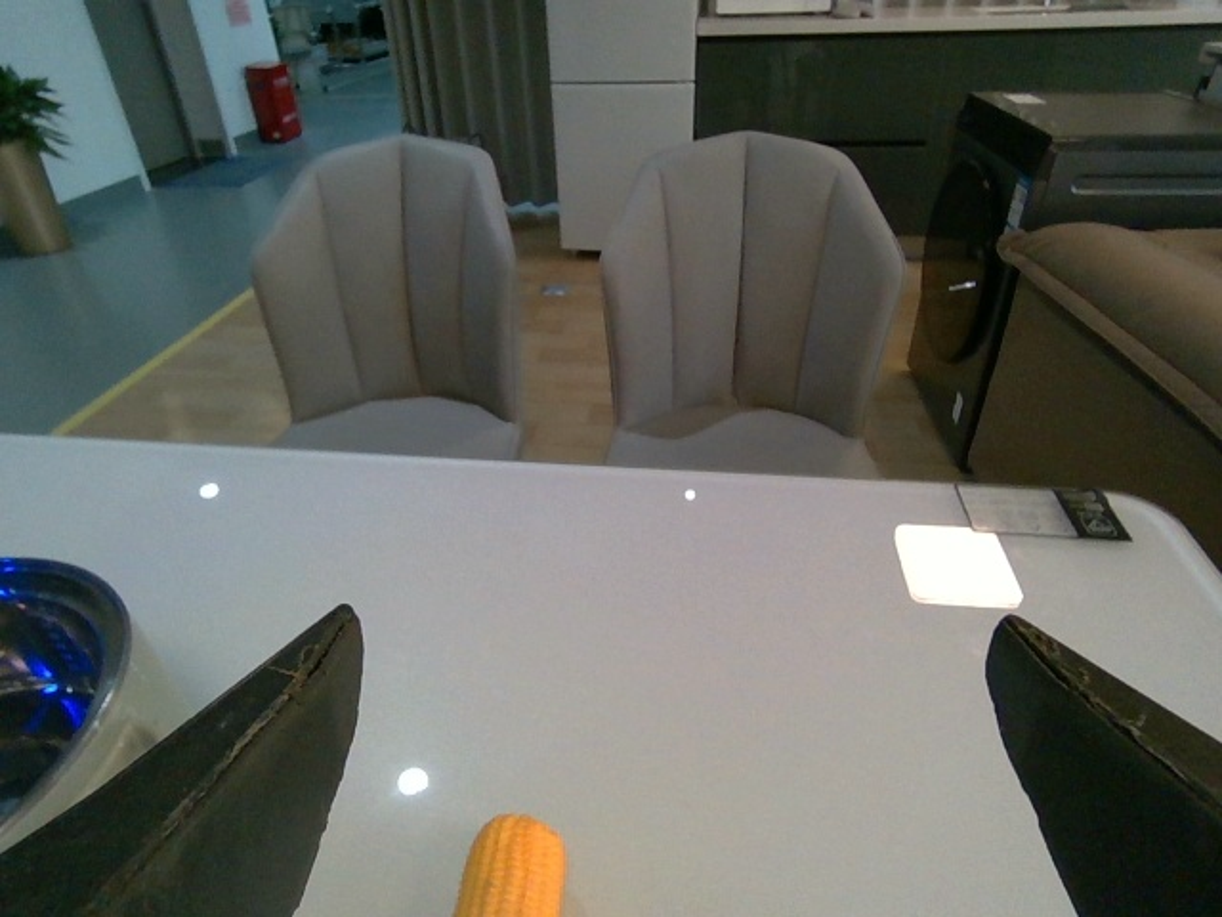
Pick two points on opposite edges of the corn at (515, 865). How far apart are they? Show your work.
True span: about 4.9 cm
Edges: (466, 865), (566, 865)
Span in the image = 566 - 466 = 100 px
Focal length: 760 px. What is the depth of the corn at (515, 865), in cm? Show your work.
Distance from the camera = focal length * true span / span in the image = 760 * 4.9 / 100 = 37.2 cm
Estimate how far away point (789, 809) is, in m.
0.455
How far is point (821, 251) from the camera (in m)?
1.103
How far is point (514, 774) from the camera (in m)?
0.474
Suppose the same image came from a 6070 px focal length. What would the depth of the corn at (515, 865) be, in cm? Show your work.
Distance from the camera = focal length * true span / span in the image = 6070 * 4.9 / 100 = 297.4 cm
